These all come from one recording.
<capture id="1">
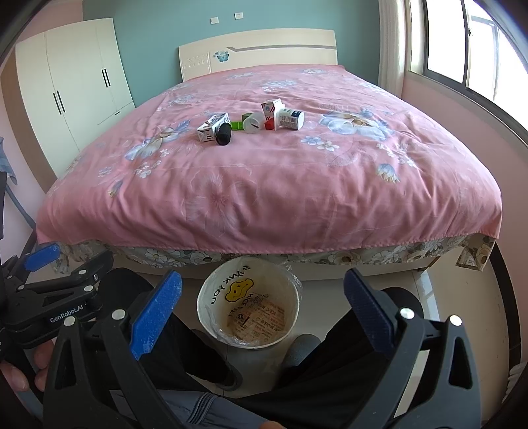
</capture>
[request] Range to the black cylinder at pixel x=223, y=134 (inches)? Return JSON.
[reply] {"result_in": 16.9}
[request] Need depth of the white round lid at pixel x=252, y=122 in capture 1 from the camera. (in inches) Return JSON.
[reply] {"result_in": 18.8}
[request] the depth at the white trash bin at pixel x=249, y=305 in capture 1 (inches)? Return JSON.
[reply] {"result_in": 26.4}
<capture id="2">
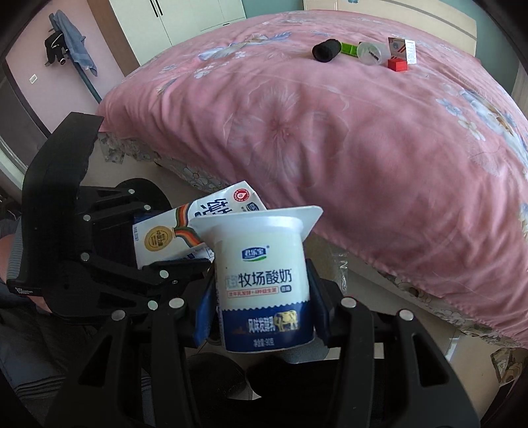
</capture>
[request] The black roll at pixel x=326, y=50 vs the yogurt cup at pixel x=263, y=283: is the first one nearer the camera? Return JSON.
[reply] {"result": false}
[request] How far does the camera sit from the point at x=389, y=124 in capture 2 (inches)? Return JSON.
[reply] {"result_in": 6.0}
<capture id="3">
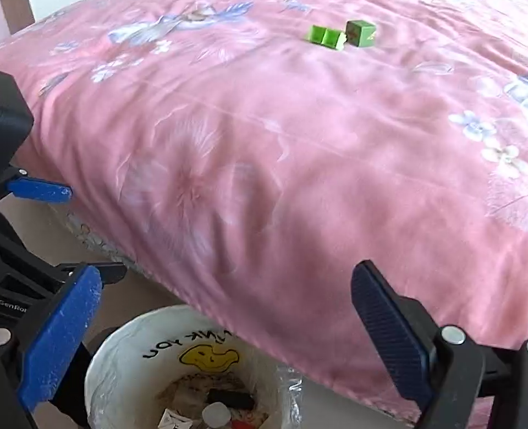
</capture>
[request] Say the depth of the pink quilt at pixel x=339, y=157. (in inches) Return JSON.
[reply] {"result_in": 8.7}
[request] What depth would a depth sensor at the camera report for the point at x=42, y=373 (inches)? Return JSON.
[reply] {"result_in": 2.6}
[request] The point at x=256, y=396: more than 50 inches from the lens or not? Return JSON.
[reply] {"result": false}
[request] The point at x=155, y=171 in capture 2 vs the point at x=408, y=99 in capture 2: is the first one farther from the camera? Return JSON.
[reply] {"result": true}
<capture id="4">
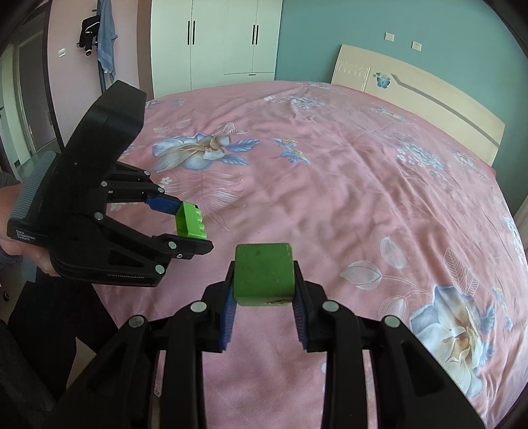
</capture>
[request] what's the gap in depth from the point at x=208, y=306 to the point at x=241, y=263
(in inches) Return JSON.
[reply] {"result_in": 0.9}
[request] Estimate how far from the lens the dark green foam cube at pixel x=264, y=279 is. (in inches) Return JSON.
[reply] {"result_in": 3.8}
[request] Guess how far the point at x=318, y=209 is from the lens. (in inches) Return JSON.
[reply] {"result_in": 12.8}
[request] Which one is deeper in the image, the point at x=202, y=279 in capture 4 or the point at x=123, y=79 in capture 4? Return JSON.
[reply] {"result": "point at x=123, y=79 in capture 4"}
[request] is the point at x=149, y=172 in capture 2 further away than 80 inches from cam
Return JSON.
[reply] {"result": false}
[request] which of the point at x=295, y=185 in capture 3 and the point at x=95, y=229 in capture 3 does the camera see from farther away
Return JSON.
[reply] {"result": "point at x=95, y=229 in capture 3"}
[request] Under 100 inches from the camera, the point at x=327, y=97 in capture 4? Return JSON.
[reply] {"result": true}
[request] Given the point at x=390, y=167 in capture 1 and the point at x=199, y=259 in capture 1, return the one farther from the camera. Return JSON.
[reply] {"result": "point at x=199, y=259 in capture 1"}
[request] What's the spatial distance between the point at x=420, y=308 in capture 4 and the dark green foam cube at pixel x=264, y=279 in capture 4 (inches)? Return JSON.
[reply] {"result_in": 9.5}
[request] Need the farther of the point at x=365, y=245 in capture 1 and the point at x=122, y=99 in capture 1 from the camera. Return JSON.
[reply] {"result": "point at x=122, y=99 in capture 1"}
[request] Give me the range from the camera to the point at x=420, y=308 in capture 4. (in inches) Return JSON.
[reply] {"result_in": 7.4}
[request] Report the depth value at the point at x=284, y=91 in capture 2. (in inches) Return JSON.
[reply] {"result_in": 7.9}
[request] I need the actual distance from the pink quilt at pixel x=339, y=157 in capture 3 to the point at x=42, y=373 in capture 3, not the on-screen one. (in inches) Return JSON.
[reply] {"result_in": 8.0}
